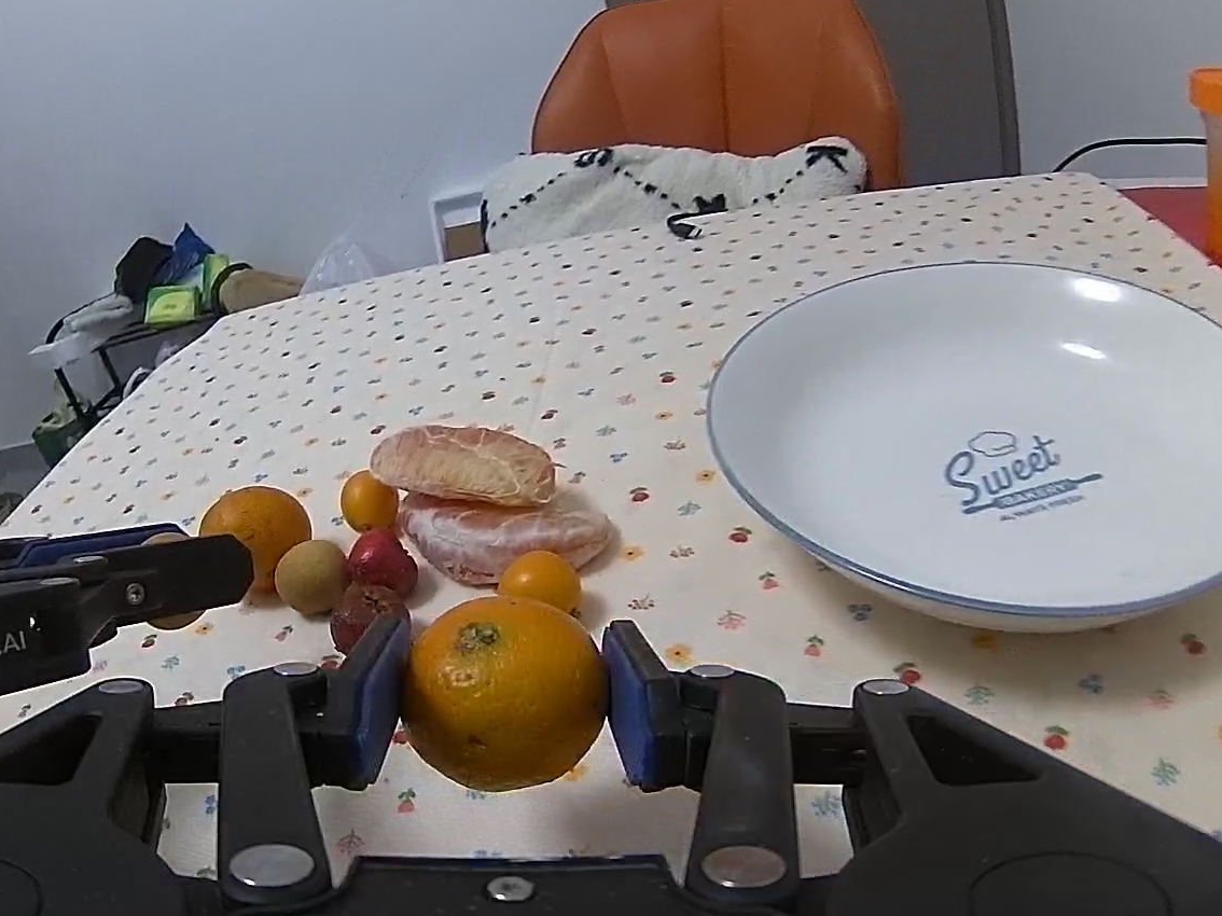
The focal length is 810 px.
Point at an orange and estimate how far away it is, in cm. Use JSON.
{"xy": [501, 680], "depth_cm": 12.0}
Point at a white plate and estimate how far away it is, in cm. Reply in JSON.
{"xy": [1035, 442], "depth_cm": 24.3}
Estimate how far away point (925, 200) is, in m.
0.491
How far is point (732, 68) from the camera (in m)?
0.910
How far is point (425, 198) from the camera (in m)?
1.840
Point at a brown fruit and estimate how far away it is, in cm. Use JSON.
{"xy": [310, 578], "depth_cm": 27.3}
